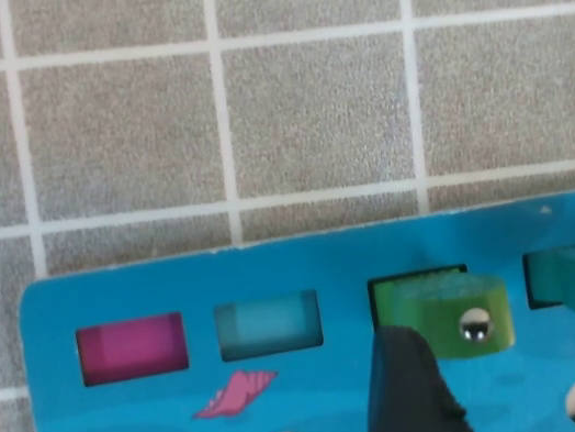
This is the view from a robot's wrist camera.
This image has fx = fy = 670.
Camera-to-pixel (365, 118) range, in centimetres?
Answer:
17.0
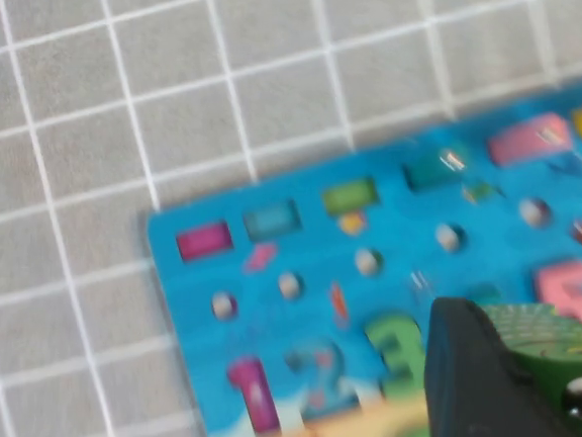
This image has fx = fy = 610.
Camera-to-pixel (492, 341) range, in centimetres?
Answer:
9.4
